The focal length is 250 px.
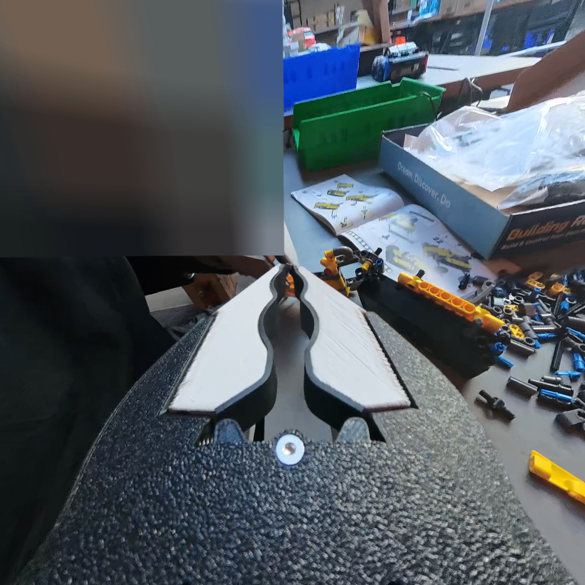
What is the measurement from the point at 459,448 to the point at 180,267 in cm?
40.0

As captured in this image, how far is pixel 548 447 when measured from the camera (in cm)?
16.6

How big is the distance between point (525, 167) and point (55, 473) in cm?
47.9

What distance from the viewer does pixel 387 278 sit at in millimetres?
207

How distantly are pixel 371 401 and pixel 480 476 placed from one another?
2.5cm

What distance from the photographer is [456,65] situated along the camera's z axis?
796mm

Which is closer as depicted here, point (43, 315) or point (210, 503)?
point (210, 503)

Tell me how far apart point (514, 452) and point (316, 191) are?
457mm

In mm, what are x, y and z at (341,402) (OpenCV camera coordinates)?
(13, 29, 66)

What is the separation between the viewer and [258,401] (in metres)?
0.069

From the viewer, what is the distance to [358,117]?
0.485 m

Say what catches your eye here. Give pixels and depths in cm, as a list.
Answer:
- long yellow beam [443,297]: 18.2 cm
- cardboard box [443,202]: 32.9 cm
- open instruction booklet [373,215]: 38.5 cm
- green bin [348,132]: 50.6 cm

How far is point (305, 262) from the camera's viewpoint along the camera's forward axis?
0.347 meters

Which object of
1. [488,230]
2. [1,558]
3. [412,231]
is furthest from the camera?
[412,231]

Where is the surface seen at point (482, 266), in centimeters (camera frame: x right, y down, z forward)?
(22.0, -3.1, 28.4)

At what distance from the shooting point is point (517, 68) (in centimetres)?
61.5

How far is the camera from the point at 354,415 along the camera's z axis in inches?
2.53

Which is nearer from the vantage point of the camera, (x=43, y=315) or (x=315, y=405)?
(x=315, y=405)
